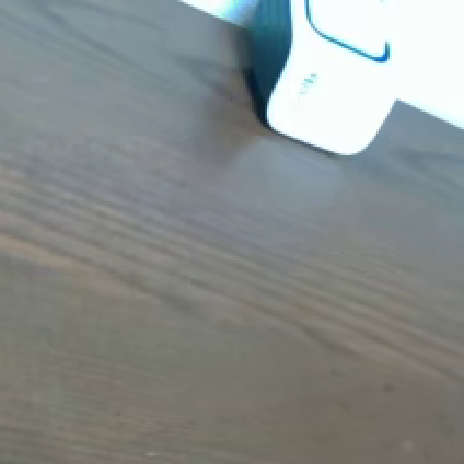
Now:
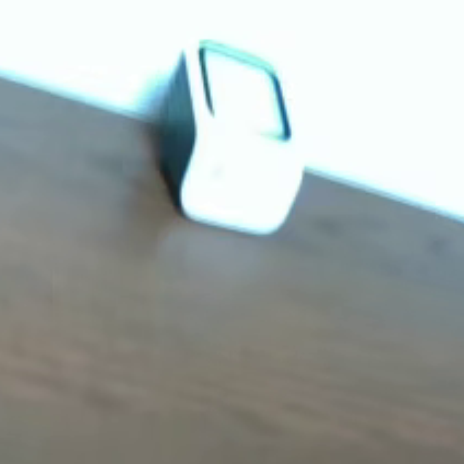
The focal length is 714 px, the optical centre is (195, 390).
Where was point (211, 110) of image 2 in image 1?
[309, 20]
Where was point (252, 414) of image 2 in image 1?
[327, 338]
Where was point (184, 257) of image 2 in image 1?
[266, 170]
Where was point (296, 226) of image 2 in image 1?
[381, 153]
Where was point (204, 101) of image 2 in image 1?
[303, 10]
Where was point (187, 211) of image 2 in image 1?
[271, 123]
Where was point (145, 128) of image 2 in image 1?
[234, 31]
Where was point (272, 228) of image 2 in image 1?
[357, 152]
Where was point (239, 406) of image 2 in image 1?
[315, 328]
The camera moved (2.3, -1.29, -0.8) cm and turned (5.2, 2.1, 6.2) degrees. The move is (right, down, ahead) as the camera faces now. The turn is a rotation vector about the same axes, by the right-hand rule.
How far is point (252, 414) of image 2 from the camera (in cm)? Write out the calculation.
Match in image 1: (327, 338)
Lens distortion: small
Corrected for the turn = (327, 338) rotated by (-5.2, -2.1, -6.2) degrees = (297, 390)
Disparity in x = 297 - 252 = 45 px
Pixels from centre = 297 - 195 = 102 px
Depth = (focal length * move right - pixels from centre * move ahead) / disparity = (714 * 2.3 - 102 * (-0.8)) / 45 = (1642.2 - (-81.6)) / 45 = 1723.8 / 45 = 38.3 cm
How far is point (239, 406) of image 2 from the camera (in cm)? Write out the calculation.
Match in image 1: (315, 328)
Lens distortion: small
Corrected for the turn = (315, 328) rotated by (-5.2, -2.1, -6.2) degrees = (284, 382)
Disparity in x = 284 - 239 = 45 px
Pixels from centre = 284 - 195 = 89 px
Depth = (focal length * move right - pixels from centre * move ahead) / disparity = (714 * 2.3 - 89 * (-0.8)) / 45 = (1642.2 - (-71.2)) / 45 = 1713.4 / 45 = 38.1 cm
